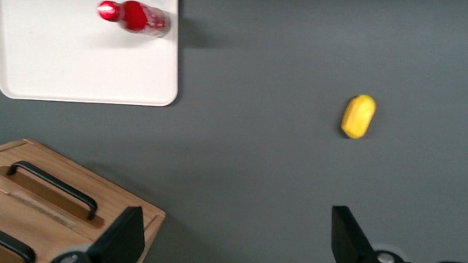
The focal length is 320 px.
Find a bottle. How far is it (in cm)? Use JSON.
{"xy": [137, 17], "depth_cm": 48.4}
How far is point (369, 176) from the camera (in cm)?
63.1
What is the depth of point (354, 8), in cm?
58.9
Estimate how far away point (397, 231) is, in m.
0.643
